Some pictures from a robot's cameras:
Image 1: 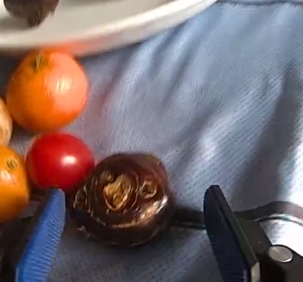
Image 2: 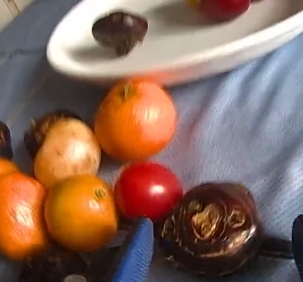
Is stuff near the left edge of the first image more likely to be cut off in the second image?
no
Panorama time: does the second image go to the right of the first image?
no
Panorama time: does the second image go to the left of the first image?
yes
